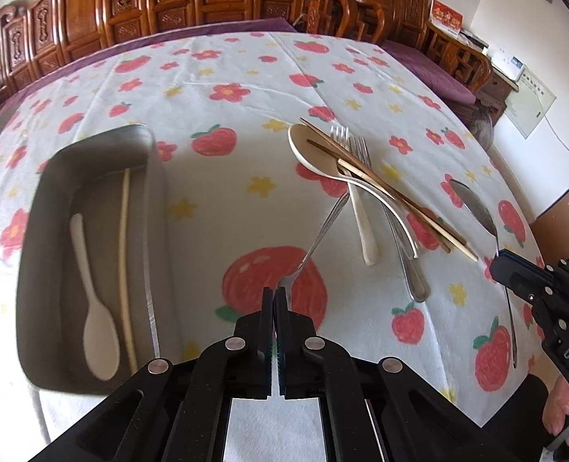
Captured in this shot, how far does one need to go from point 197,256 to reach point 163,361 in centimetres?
12.3

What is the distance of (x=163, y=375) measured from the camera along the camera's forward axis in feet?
0.196

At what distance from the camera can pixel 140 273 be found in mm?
167

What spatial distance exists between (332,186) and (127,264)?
19.6cm

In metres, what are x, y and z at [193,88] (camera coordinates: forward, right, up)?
(0.293, -0.128, 0.204)

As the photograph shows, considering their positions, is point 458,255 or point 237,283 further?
point 458,255

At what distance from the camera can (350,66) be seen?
0.395 m

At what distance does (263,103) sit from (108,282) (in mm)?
268

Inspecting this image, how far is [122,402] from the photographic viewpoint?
4.6 cm

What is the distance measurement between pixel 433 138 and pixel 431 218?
175 millimetres

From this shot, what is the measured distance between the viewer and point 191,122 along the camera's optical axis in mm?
256

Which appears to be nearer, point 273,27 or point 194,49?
point 194,49

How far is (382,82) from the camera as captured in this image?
1.248 ft

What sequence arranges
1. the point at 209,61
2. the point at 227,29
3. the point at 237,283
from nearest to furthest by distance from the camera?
the point at 237,283
the point at 209,61
the point at 227,29

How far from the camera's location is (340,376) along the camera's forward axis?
6.2 centimetres

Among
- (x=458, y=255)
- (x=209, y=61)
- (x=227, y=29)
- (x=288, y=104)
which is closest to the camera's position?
(x=458, y=255)

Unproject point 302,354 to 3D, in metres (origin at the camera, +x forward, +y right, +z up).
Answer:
(0.076, 0.006, -0.041)

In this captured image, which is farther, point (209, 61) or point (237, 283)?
point (209, 61)

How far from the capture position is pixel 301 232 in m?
0.204

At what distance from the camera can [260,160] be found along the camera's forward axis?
23.7cm

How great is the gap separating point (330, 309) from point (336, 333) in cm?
1.9

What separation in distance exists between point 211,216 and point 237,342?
0.460ft

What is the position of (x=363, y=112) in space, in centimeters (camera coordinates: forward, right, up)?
(30.9, 11.3, 16.8)
